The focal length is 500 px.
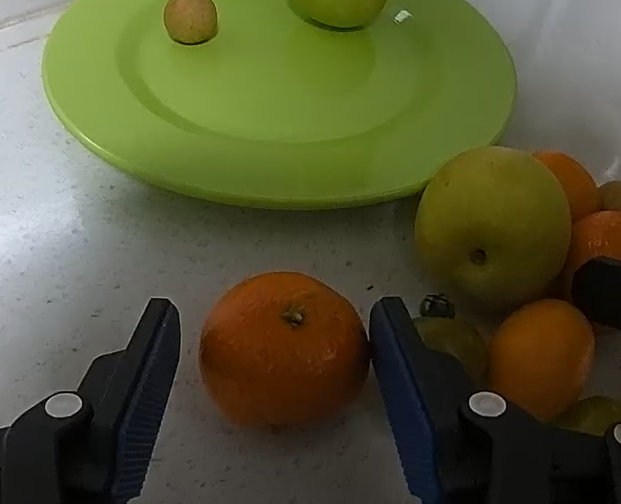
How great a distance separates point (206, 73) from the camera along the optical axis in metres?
0.21

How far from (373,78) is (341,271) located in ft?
0.33

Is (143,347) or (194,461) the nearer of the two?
(143,347)

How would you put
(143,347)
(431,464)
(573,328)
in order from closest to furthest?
(431,464) → (143,347) → (573,328)

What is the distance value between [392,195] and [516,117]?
0.10 m

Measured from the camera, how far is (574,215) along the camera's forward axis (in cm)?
15.5

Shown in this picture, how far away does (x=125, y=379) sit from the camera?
3.37 inches

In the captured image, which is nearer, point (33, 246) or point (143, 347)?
point (143, 347)

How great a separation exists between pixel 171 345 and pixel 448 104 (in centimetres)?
15.0

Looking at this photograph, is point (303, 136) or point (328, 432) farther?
point (303, 136)

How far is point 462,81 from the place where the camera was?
0.21 meters

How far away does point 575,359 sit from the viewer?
0.12 metres

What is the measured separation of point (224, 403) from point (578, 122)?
217 millimetres

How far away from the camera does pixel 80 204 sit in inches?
6.55

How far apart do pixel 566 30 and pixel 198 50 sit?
0.25 m

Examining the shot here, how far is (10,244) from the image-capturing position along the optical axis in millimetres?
153

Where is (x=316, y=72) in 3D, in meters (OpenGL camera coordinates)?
(0.003, 0.080, -0.214)

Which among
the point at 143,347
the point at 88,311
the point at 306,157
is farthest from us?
the point at 306,157

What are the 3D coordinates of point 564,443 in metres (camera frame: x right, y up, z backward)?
(0.045, -0.035, -0.076)

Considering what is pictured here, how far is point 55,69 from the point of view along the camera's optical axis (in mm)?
178

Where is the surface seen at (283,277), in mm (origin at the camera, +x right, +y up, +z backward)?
(-6, -6, -122)

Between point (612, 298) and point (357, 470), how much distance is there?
8.3 cm

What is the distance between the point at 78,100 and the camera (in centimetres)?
17.0
